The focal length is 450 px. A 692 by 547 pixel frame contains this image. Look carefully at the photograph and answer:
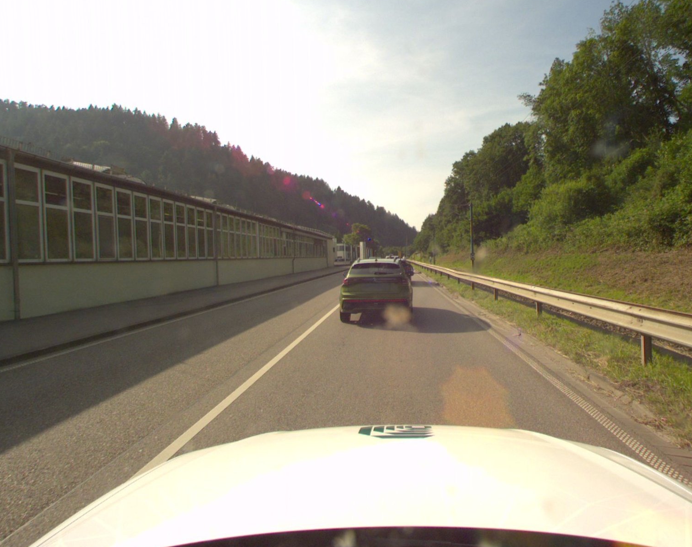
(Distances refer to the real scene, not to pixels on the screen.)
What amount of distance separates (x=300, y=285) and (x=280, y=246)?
35.0ft

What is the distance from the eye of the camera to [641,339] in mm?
5155

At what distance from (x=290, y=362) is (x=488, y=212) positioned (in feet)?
226

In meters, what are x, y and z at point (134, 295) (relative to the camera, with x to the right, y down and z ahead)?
(-7.28, 0.72, 16.38)

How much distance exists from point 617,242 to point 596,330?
77.3 feet

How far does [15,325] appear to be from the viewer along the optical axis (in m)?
10.9

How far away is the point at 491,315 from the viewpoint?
10894 mm

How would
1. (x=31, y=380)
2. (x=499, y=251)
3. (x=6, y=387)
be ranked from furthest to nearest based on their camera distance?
(x=499, y=251)
(x=31, y=380)
(x=6, y=387)

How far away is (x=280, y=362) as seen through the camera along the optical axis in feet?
22.1

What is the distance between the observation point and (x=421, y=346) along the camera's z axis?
7628 millimetres

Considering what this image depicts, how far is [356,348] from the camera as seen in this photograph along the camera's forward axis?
25.3 feet

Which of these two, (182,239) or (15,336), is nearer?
(15,336)

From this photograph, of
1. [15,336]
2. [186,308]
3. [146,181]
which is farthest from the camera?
[146,181]

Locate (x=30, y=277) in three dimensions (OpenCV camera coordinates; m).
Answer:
(-7.79, 0.08, 12.00)

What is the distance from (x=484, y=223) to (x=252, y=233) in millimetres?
50501

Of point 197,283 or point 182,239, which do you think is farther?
point 197,283

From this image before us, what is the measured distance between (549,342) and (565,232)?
3269 centimetres

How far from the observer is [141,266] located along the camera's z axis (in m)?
16.9

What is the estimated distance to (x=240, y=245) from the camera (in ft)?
88.7

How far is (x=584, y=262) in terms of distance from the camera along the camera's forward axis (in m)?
27.2

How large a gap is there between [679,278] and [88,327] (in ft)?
67.5

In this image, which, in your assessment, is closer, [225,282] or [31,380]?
[31,380]

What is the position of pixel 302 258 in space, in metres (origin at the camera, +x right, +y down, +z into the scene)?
(-4.10, -1.49, 44.60)
